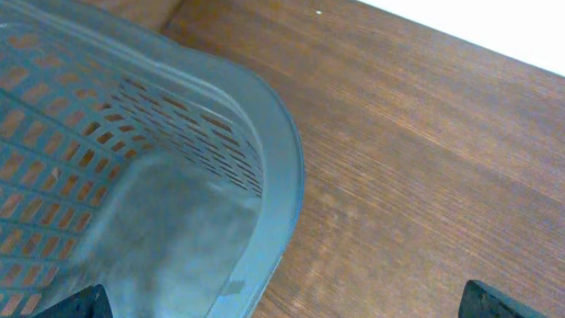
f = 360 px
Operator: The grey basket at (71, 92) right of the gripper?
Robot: Nope.
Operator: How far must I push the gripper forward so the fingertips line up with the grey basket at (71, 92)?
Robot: 10.1 in.
